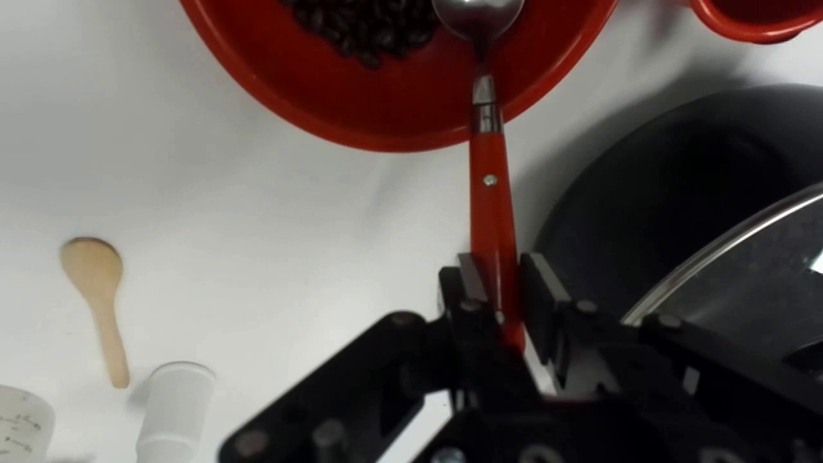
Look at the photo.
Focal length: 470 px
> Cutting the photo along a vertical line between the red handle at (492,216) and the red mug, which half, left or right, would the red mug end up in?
Right
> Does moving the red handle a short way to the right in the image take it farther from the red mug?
No
